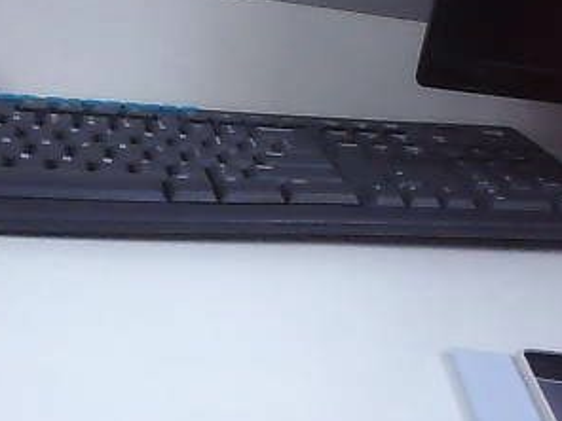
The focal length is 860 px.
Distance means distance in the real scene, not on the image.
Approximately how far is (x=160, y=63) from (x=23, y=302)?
286mm

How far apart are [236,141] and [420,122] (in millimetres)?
147

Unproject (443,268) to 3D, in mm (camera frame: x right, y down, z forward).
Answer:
(78, 28, 418)

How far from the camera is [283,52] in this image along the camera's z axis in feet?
1.932

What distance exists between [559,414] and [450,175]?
0.173 m

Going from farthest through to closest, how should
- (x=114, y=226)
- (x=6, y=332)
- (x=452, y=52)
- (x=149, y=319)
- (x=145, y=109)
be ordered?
(x=145, y=109), (x=452, y=52), (x=114, y=226), (x=149, y=319), (x=6, y=332)

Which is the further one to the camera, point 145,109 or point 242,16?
point 242,16

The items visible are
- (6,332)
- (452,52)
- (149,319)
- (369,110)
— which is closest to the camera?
(6,332)

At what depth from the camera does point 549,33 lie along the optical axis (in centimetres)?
40.6

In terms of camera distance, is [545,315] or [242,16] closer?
[545,315]

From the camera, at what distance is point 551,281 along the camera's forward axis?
425 millimetres

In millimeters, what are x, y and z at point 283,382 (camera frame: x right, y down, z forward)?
(1, 63, 311)

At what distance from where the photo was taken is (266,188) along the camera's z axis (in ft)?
1.341

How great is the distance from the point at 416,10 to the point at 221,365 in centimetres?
35.4

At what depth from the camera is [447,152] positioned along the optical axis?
0.494 m

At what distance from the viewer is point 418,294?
0.389 metres

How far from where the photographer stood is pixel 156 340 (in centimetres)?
32.1

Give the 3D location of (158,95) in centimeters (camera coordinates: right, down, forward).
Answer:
(-8.3, -7.8, 59.0)

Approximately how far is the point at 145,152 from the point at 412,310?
15.2 cm

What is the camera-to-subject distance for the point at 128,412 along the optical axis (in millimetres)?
279

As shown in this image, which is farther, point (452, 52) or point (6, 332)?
point (452, 52)

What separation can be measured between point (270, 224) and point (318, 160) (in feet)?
0.220

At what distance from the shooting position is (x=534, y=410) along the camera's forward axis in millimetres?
316
